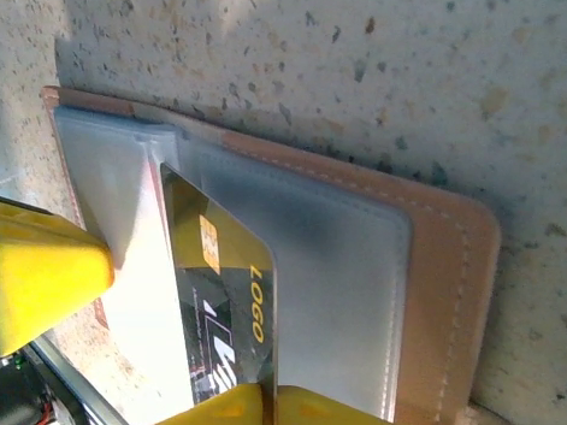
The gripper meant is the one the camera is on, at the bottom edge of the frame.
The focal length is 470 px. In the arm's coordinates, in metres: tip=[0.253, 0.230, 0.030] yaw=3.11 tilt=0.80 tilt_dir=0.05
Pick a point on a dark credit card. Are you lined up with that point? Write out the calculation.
Dark credit card: pixel (223, 265)
Spot straight below the gripper: (323, 368)
Offset right in the picture ~ -0.022 m
Offset up in the picture ~ 0.020 m
Picture right, in the arm's axes = (cos(yaw), sin(yaw)) = (cos(3.11), sin(3.11)) = (-1.000, 0.032)
Picture up, in the arm's axes = (-sin(yaw), cos(yaw)) = (-0.032, -1.000)
Move = offset right * picture right + offset up * picture up = -0.022 * (-1.000, 0.032) + 0.020 * (-0.032, -1.000) = (0.021, -0.021) m
Goal = tip + move = (0.253, 0.230) + (0.021, -0.021) = (0.274, 0.209) m
Distance to move = sqrt(0.021**2 + (-0.021)**2) = 0.030 m
Lined up (within 0.02 m)? 0.030 >= 0.02, so no
